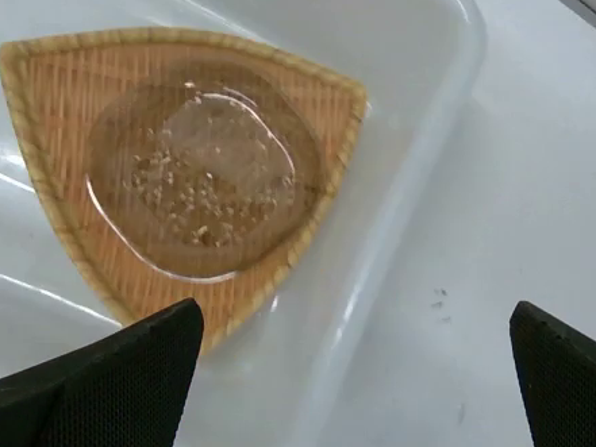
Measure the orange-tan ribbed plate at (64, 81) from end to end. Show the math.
True size ≈ 19.4 cm
Endpoints: (13, 124), (318, 224)
Apparent size = √((318 - 13)² + (224 - 124)²) = 321 px
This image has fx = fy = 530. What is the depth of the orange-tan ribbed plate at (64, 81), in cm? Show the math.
Distance = focal length × true size / apparent size = 530 × 19.4 / 321 = 32.0 cm
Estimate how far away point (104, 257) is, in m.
0.325
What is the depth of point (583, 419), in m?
0.096
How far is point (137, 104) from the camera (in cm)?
35.6
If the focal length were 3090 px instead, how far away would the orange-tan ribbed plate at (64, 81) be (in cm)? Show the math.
Distance = focal length × true size / apparent size = 3090 × 19.4 / 321 = 186.7 cm
